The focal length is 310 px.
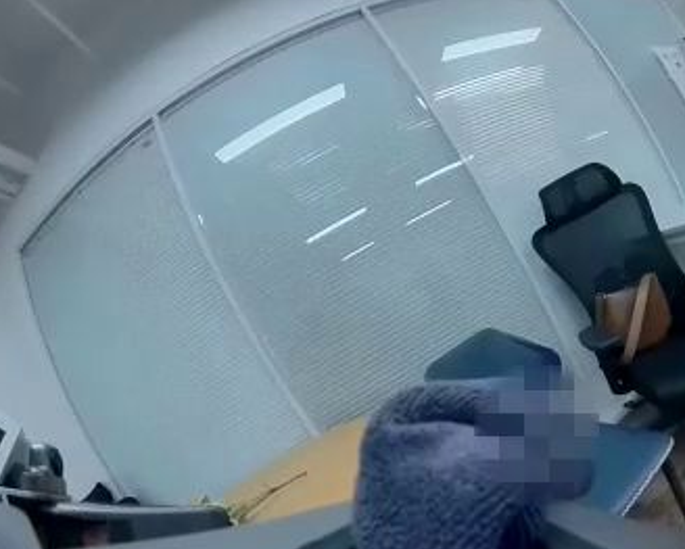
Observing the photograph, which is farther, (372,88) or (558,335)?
(372,88)

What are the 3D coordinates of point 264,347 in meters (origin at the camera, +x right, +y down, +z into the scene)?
(-0.303, 0.268, 1.227)

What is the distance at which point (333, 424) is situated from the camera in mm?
1157

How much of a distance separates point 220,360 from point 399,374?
0.70 metres

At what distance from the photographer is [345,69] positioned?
1.31 m

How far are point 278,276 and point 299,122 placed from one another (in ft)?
2.06

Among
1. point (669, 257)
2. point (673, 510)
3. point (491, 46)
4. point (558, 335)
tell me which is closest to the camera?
point (673, 510)

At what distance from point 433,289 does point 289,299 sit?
542mm

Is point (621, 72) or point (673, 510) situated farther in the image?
point (621, 72)

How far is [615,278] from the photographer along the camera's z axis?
0.85m

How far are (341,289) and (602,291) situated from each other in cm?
97.3

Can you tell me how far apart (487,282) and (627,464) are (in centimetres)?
81.2

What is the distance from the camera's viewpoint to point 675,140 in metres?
1.04

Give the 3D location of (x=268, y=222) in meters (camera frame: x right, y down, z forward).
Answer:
(-0.286, -0.200, 1.277)

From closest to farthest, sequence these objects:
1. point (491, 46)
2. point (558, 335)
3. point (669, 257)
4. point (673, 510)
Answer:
point (673, 510), point (669, 257), point (558, 335), point (491, 46)

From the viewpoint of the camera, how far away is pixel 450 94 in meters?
1.23

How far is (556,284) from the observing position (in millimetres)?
1072

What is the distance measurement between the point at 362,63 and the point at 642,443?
65.91 inches

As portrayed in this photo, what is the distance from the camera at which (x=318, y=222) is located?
4.096ft

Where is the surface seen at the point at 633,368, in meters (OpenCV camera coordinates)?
(0.833, 0.261, 0.629)

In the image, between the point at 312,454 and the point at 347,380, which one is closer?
the point at 312,454

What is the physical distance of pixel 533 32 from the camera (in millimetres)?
1218

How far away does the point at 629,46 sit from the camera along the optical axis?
1.14m
